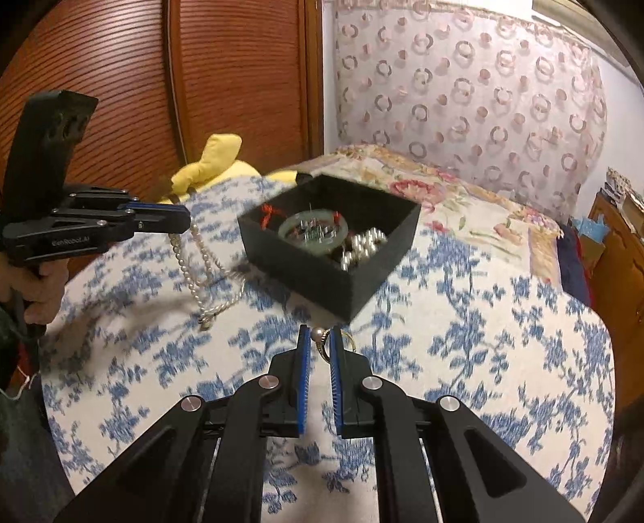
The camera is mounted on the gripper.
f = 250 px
> how far is it pixel column 296, row 161 to pixel column 251, row 334
Options: 79.2 centimeters | 128.6 centimeters | 48.7 centimeters | 30.0 centimeters
128.6 centimeters
> From the camera, how far is pixel column 523, row 216?
Options: 90.3 centimeters | 162.2 centimeters
90.3 centimeters
> What distance is pixel column 245, row 243 from the camera at?
Options: 11.3 centimeters | 23.6 centimeters
23.6 centimeters
